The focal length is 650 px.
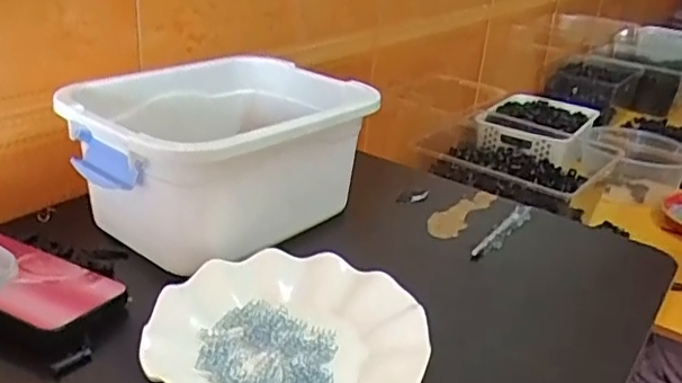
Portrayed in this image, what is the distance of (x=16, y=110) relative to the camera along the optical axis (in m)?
0.56

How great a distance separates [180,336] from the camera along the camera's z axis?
0.43 m

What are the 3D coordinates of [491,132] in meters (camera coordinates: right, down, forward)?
(0.293, -0.115, 1.268)

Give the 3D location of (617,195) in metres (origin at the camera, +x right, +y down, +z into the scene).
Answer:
(0.517, 0.007, 1.216)

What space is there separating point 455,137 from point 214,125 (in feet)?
2.58

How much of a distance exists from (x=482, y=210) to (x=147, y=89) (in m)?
0.34

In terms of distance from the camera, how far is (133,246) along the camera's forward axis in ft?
1.77

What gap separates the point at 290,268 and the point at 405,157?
58.6 cm

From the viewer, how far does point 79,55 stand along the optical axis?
58.6 centimetres

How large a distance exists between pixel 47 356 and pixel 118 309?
0.07m

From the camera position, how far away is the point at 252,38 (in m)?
1.09

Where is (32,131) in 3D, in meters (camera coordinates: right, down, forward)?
(-0.267, -0.052, 0.561)

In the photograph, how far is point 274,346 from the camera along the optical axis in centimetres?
44.0

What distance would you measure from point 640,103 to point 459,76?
46.8 centimetres

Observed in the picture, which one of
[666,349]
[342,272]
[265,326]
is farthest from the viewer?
[666,349]

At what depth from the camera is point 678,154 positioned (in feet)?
4.42

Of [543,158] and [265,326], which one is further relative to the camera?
[543,158]

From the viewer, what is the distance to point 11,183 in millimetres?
595

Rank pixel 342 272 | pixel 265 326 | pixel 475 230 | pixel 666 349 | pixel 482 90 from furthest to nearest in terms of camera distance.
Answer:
1. pixel 482 90
2. pixel 666 349
3. pixel 475 230
4. pixel 342 272
5. pixel 265 326

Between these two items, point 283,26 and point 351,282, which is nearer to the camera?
point 351,282

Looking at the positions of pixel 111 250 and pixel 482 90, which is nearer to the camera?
pixel 111 250

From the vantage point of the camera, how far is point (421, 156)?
3.477ft

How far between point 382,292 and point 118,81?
0.966ft
